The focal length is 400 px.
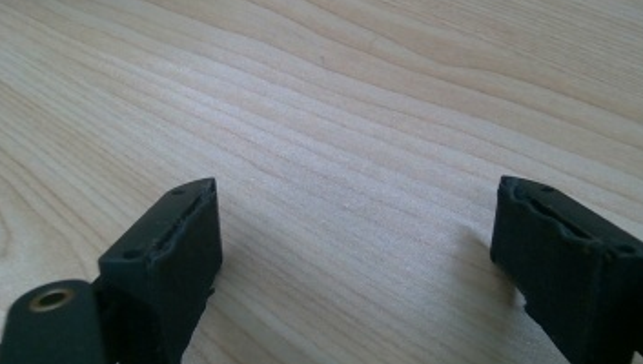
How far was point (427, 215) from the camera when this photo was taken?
4.29 inches

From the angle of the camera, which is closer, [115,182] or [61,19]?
[115,182]

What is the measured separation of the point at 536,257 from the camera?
0.075m

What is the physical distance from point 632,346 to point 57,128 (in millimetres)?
153

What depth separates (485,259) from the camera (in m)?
0.103

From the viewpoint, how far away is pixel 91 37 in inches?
5.67

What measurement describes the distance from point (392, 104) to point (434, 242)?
4.7cm

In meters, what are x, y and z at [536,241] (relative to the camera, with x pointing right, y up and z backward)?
(0.040, -0.011, -0.074)

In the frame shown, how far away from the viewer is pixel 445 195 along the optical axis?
4.41 inches

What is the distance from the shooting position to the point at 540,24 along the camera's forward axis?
0.479ft

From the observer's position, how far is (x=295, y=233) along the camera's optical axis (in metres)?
0.107

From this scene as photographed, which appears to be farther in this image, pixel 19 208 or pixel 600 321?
pixel 19 208

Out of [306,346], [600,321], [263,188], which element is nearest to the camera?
[600,321]

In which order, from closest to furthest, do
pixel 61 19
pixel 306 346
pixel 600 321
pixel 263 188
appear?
1. pixel 600 321
2. pixel 306 346
3. pixel 263 188
4. pixel 61 19

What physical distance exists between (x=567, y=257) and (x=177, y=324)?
6.7cm

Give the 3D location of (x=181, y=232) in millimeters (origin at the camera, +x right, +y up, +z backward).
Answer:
(-24, -9, -69)

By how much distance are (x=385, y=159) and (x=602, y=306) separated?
0.067 metres

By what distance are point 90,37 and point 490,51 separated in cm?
14.6

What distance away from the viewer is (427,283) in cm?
10.0

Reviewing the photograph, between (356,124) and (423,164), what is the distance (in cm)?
2.4

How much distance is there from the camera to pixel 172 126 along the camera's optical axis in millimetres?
124

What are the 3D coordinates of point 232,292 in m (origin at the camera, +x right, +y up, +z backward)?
(-0.022, -0.027, -0.099)

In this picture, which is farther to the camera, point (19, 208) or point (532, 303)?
point (19, 208)
